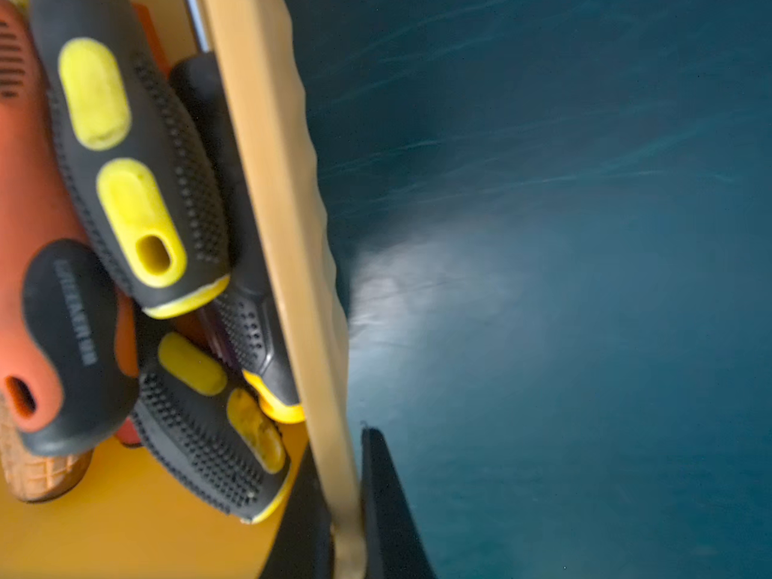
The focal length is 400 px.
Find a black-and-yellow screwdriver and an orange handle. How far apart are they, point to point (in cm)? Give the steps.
Black-and-yellow screwdriver: at (132, 156), depth ≈ 7.7 cm
Orange handle: at (52, 317), depth ≈ 7.8 cm
Gap across the image ≈ 3.3 cm
Depth gap = 7.8 - 7.7 = 0.1 cm
Total distance = sqrt(gap across the image^2 + depth gap^2) = sqrt(3.3^2 + 0.1^2) = 3.3 cm
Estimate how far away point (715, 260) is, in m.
0.12
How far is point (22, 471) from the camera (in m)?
0.12
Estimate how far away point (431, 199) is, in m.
0.12
